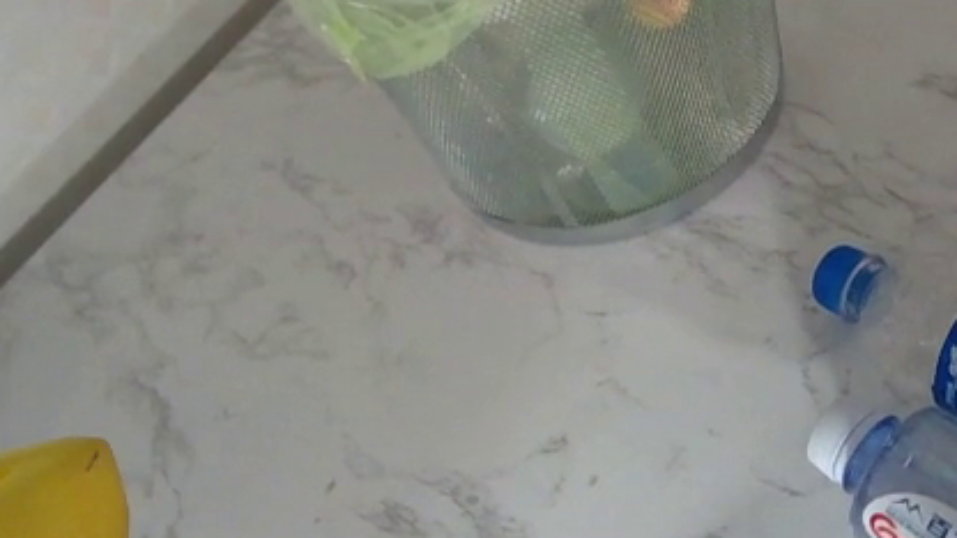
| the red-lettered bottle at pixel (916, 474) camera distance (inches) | 12.0 |
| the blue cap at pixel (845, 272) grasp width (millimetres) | 25 |
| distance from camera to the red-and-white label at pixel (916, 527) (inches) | 11.6 |
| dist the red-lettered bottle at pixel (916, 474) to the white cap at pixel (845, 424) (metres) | 0.034 |
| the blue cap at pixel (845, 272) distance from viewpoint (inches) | 15.3 |
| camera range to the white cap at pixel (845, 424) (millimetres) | 333 |
